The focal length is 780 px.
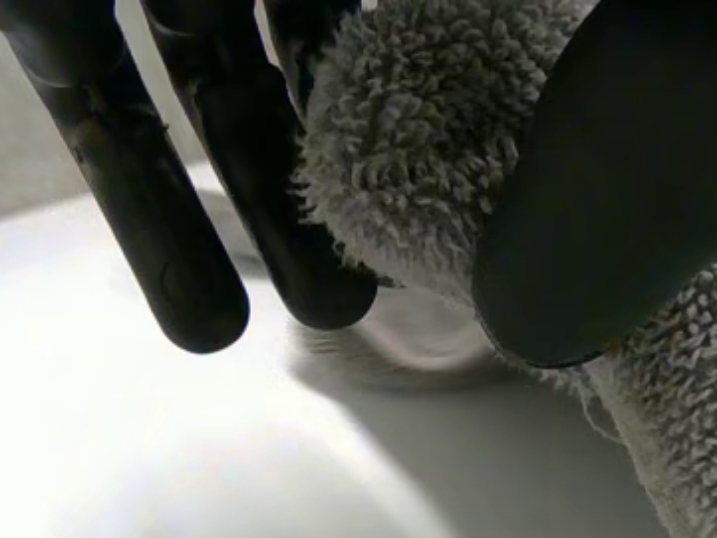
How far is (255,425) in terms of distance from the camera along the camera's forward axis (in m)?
0.320

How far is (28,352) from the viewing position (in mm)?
424

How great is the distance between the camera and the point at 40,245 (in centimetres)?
60.6

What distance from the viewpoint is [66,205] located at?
699mm

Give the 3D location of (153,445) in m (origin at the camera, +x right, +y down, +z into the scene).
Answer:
(-0.081, 0.071, 0.316)

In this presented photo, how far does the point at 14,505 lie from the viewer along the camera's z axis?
0.297 m

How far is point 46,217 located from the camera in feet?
2.220

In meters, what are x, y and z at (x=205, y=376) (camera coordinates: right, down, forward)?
(-0.068, 0.049, 0.357)

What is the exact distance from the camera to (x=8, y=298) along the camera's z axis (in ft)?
1.659

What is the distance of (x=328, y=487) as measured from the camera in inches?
11.09

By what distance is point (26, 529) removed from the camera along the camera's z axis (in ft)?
0.925
